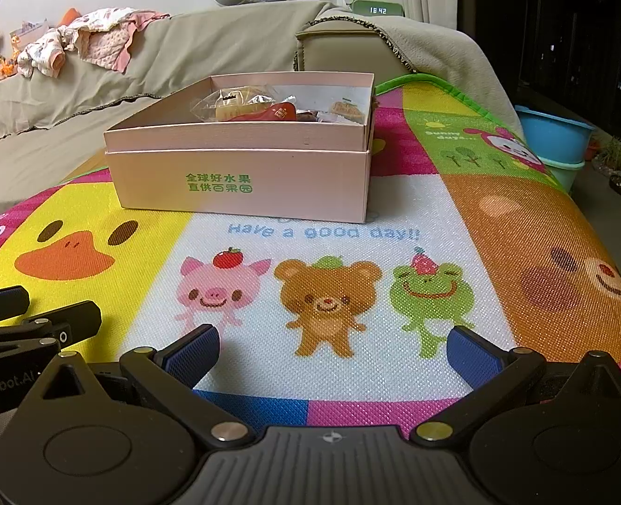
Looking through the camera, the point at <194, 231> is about twenty-three centimetres away.
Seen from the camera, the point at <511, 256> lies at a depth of nineteen centimetres.
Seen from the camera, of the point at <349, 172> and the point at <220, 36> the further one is the point at <220, 36>.
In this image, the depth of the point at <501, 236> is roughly twenty-one centimetres.
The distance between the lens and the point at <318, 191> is twenty-two centimetres.
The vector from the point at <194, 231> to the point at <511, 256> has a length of twenty-one centimetres.
